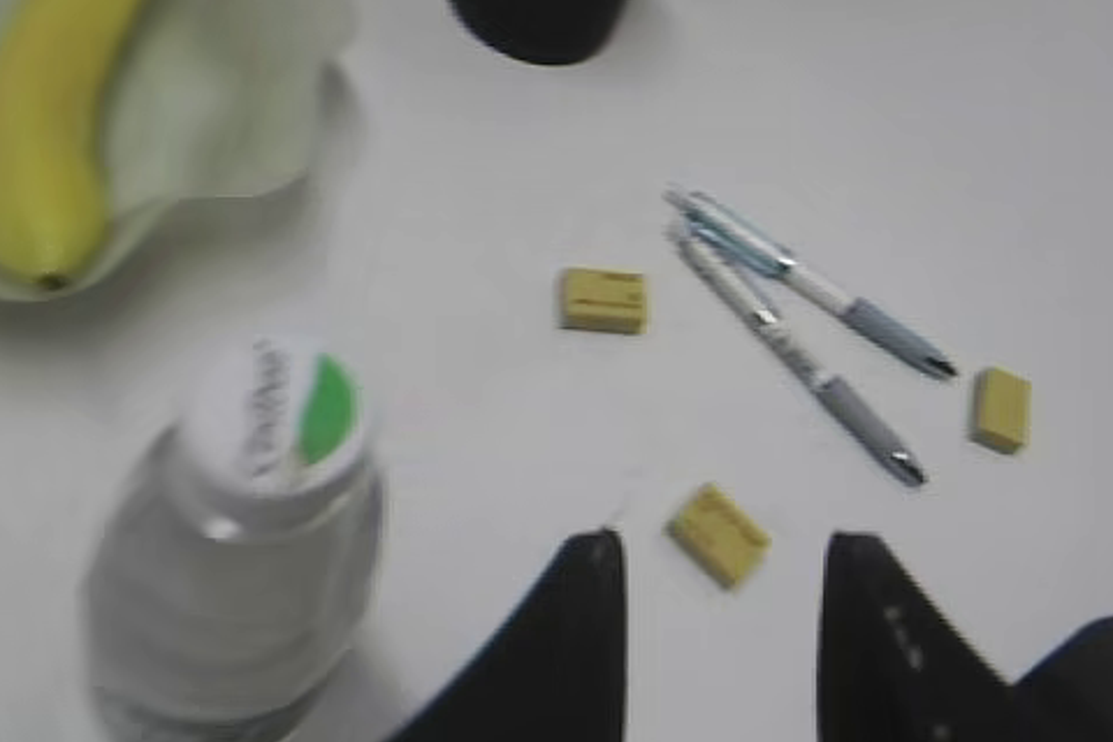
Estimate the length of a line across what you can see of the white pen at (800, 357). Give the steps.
Real size ~ 14.4 cm
Endpoints: (675, 225), (919, 483)
Size in pixels = sqrt((919 - 675)**2 + (483 - 225)**2) = 355 px
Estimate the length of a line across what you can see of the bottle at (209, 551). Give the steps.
Real size ~ 5.2 cm
Endpoints: (119, 506), (356, 624)
Size in pixels = sqrt((356 - 119)**2 + (624 - 506)**2) = 265 px
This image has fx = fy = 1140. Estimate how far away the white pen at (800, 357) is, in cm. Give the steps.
Depth = focal length * real size / size in pixels = 1140 * 14.4 / 355 = 46.2 cm
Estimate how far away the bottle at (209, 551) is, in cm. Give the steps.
Depth = focal length * real size / size in pixels = 1140 * 5.2 / 265 = 22.4 cm
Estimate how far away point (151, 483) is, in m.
0.226
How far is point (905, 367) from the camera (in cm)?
47.9
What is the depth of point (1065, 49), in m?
0.649
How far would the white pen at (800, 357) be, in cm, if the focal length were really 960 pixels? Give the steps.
Depth = focal length * real size / size in pixels = 960 * 14.4 / 355 = 38.9 cm
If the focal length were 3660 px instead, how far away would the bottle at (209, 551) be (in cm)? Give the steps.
Depth = focal length * real size / size in pixels = 3660 * 5.2 / 265 = 71.8 cm
